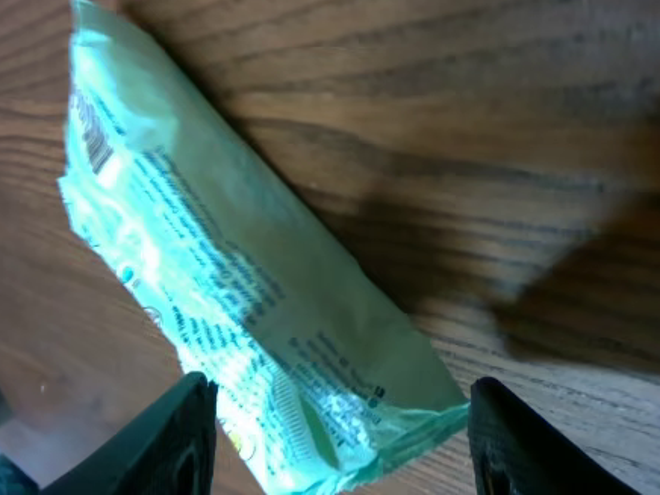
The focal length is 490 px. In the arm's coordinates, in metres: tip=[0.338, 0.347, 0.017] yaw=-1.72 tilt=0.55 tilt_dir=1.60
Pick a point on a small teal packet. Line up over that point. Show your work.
Small teal packet: at (339, 395)
Spot straight below the gripper: (364, 386)
Error right in the image ≈ -0.004 m
Error up in the image ≈ -0.001 m
Image right, in the arm's axes = (cos(yaw), sin(yaw)) = (cos(-1.72), sin(-1.72)) = (-0.149, -0.989)
Image up, in the arm's axes = (-sin(yaw), cos(yaw)) = (0.989, -0.149)
Move = error right × image right + error up × image up = -0.004 × (-0.149, -0.989) + (-0.001) × (0.989, -0.149) = (0.000, 0.004) m
Target = tip + move = (0.338, 0.347) + (0.000, 0.004) = (0.338, 0.351) m
Length of the move = √(0.000² + 0.004²) = 0.004 m
Already lined up (within 0.02 m)? 0.004 < 0.02, so yes
